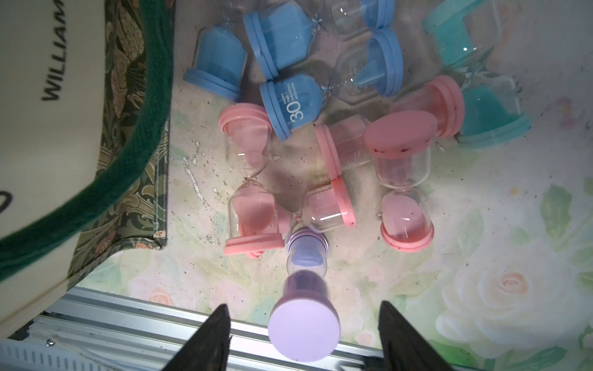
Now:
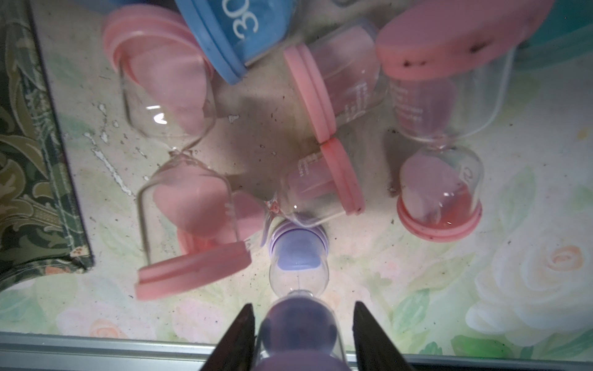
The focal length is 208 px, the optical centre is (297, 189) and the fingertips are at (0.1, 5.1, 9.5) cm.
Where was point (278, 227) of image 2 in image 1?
[296, 232]
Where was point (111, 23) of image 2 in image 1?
[228, 111]
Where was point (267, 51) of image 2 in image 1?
[304, 125]
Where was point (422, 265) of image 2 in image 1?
[400, 274]
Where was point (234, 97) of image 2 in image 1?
[279, 145]
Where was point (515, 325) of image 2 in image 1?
[476, 336]
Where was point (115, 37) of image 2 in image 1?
[228, 118]
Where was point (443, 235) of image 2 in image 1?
[407, 246]
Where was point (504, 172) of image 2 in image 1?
[459, 211]
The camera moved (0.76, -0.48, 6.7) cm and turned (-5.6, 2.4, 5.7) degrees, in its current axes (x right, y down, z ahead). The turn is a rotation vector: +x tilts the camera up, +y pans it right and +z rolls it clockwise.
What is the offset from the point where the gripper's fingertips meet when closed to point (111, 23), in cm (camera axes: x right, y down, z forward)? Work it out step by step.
Same point in image 1: (228, 111)
Lens distortion: small
With the camera's turn undone = (228, 111) rotated by (5.6, -2.4, -5.7) degrees = (206, 94)
Disparity in x = 206 - 111 = 95 px
Pixels from centre = 206 - 297 = -91 px
Depth = (focal length * move right - pixels from centre * move ahead) / disparity = (208 * 0.76 - (-91) * 6.7) / 95 = (158.08 - (-609.7)) / 95 = 767.78 / 95 = 8.1 cm
Right of the camera: about -7.2 cm
Down from the camera: about -6.0 cm
From the fingertips = (right, down, depth) - fingertips = (-7.2, -6.0, 8.1) - (0.1, 5.1, 9.5) = (-7.3, -11.1, -1.4) cm
Between the fingers? no
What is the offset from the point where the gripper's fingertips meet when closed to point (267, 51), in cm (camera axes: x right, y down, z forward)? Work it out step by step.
Same point in image 1: (304, 125)
Lens distortion: small
With the camera's turn undone = (304, 125) rotated by (5.6, -2.4, -5.7) degrees = (288, 102)
Disparity in y = 102 - 51 = 51 px
Pixels from centre = 102 - 189 = -87 px
Depth = (focal length * move down - pixels from centre * move ahead) / disparity = (208 * (-0.48) - (-87) * 6.7) / 51 = (-99.84 - (-582.9)) / 51 = 483.06 / 51 = 9.5 cm
Right of the camera: about -1.4 cm
Down from the camera: about -5.9 cm
From the fingertips = (right, down, depth) - fingertips = (-1.4, -5.9, 9.5) - (0.1, 5.1, 9.5) = (-1.5, -11.0, 0.0) cm
Between the fingers? no
